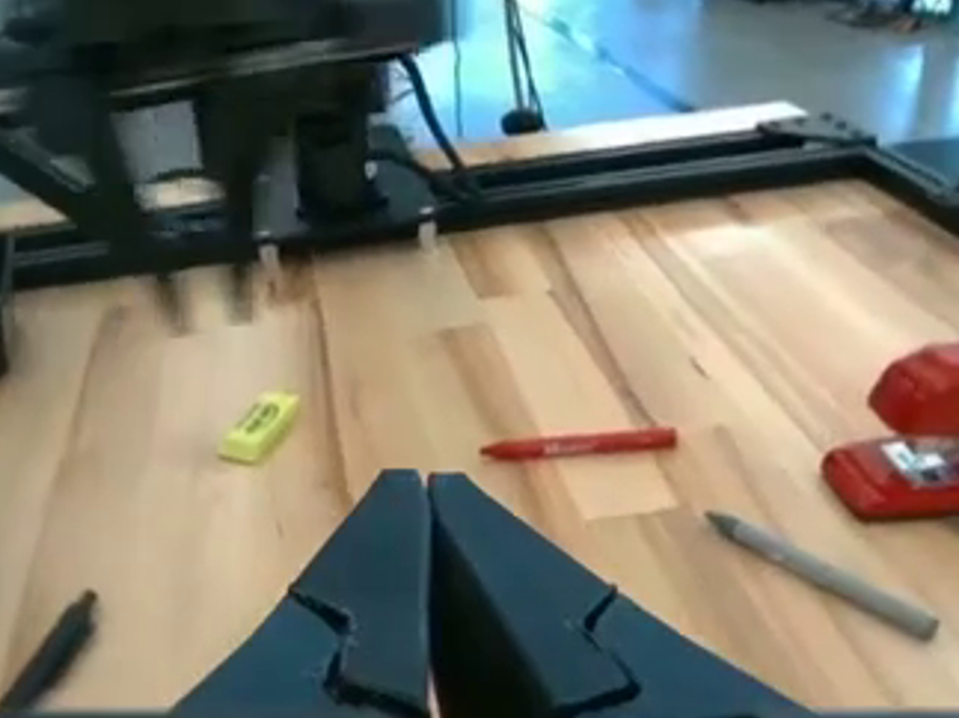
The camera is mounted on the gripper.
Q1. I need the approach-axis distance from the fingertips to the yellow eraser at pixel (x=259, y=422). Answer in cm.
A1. ~33.7 cm

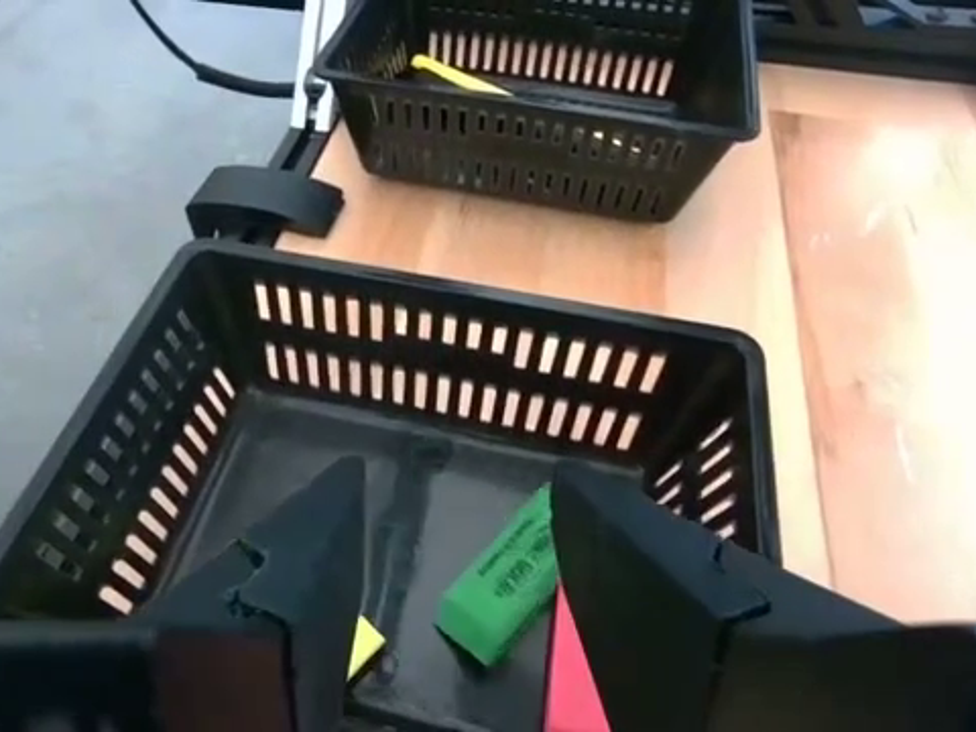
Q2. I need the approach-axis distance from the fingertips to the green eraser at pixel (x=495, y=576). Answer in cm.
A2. ~4.8 cm

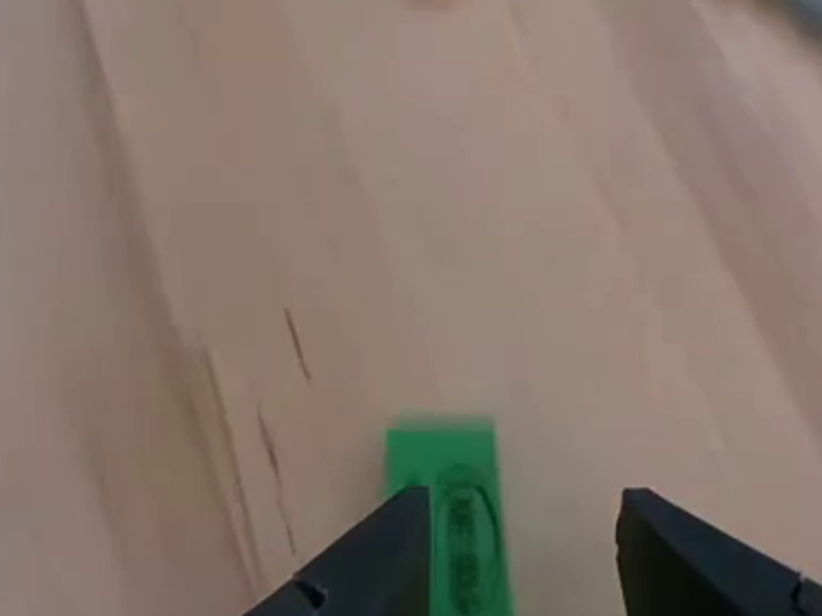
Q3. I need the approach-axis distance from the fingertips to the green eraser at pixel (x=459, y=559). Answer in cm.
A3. ~0.8 cm

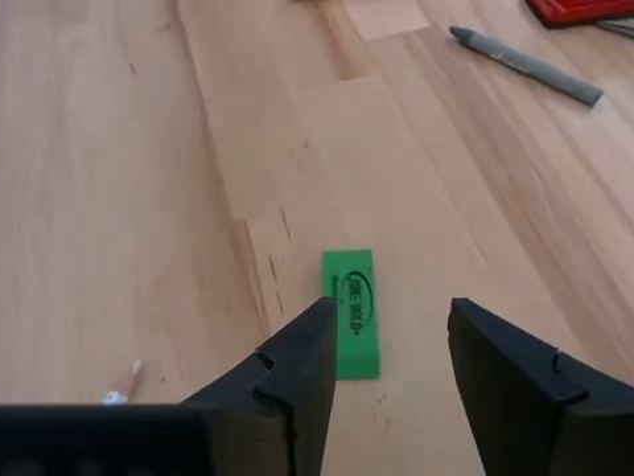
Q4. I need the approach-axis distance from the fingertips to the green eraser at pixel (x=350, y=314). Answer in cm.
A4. ~4.3 cm

